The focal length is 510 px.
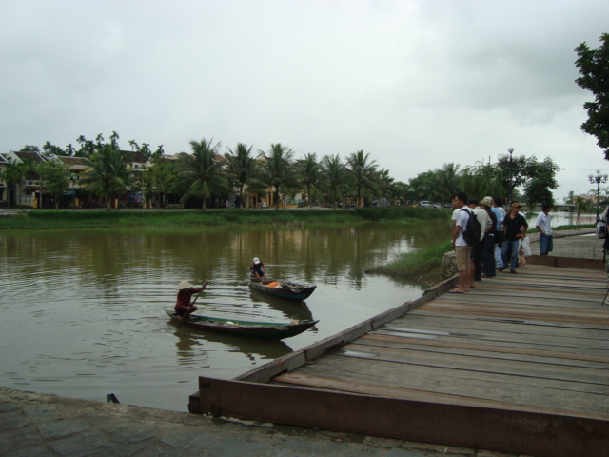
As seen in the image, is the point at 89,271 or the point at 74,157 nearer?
the point at 89,271

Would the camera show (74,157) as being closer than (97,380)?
No

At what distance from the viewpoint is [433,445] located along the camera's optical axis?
3.31 meters

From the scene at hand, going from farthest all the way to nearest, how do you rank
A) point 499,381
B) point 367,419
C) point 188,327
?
point 188,327, point 499,381, point 367,419

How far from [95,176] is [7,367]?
44.0 meters

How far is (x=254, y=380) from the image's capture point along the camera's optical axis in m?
4.12

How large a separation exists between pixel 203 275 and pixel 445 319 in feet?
41.1

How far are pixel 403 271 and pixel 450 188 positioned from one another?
2382 inches

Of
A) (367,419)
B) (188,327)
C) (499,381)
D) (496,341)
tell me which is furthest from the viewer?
(188,327)

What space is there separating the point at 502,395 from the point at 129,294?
1229 centimetres

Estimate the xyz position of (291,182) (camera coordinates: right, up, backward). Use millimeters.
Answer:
(-1392, 5001, -55781)

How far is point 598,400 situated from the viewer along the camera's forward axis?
3.88m

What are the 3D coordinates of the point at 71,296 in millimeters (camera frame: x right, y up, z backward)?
(-6426, -1879, -14219)

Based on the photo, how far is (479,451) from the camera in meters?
3.21

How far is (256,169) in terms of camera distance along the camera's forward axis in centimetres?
5366

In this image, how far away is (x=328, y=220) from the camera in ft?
179

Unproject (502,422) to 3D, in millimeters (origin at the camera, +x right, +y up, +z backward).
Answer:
(1223, -1193, -3172)

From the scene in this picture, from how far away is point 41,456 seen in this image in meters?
3.58

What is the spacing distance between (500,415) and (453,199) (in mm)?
6253

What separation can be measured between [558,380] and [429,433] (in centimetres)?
170

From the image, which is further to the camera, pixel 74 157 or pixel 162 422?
pixel 74 157

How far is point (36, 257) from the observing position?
23.0m

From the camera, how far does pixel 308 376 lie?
14.6 feet
